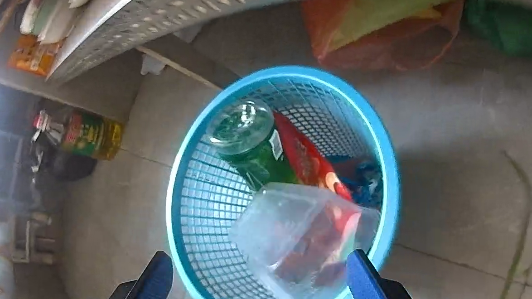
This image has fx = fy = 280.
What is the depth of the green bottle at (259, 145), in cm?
26.6
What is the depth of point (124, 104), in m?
0.890
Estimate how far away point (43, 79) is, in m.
0.627
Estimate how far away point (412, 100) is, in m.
0.359
